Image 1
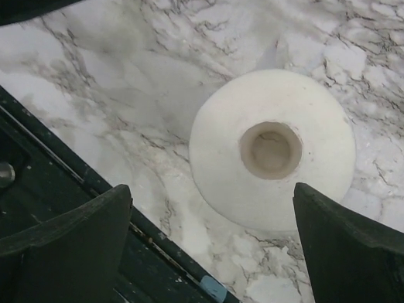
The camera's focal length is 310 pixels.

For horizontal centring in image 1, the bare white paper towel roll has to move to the left.
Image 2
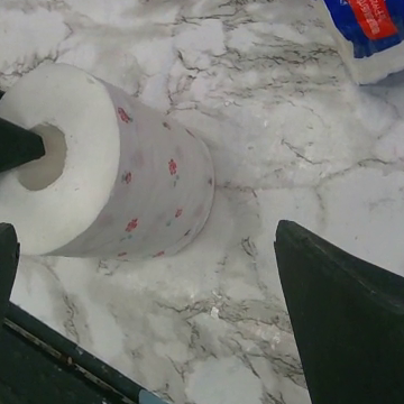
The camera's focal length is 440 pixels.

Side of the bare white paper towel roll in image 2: left.
